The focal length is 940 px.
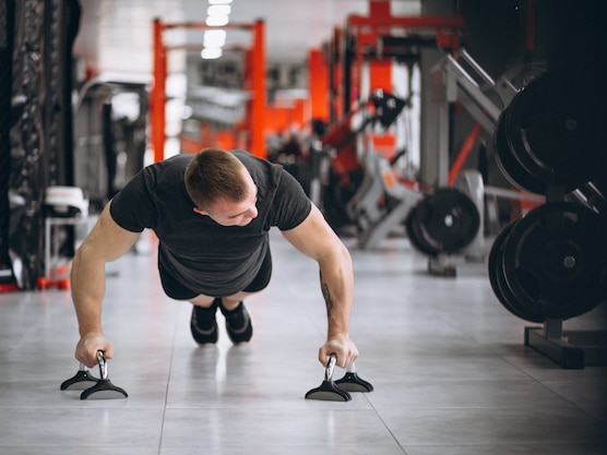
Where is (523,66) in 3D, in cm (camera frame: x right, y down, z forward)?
(98, -72, 417)

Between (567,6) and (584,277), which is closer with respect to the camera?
(567,6)

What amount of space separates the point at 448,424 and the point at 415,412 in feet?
0.48

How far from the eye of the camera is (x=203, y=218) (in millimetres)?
2339

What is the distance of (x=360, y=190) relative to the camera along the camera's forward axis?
8197 mm

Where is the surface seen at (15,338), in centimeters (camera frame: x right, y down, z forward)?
(-110, 42, 359)

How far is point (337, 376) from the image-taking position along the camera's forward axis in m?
2.89

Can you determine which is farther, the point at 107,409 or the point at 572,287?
the point at 572,287

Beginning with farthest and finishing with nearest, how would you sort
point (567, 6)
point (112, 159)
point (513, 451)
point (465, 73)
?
point (112, 159) > point (465, 73) > point (513, 451) > point (567, 6)

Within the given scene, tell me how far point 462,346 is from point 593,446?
1.39 m

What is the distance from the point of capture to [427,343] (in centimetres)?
355

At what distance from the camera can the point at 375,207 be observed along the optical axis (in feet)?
26.2

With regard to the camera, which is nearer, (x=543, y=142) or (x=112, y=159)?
(x=543, y=142)

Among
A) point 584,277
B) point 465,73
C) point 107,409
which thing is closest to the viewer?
point 107,409

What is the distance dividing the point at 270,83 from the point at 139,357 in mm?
18720

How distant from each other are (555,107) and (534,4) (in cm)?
35

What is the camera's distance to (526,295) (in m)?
3.06

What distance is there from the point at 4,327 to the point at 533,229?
7.10 ft

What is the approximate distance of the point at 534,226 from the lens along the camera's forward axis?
3055 mm

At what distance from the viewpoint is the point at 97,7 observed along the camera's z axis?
43.8 ft

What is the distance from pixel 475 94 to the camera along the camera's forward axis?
16.8ft

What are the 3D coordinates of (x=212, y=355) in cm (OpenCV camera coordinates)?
(-31, 44, 324)

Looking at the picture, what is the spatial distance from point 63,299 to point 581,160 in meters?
2.76
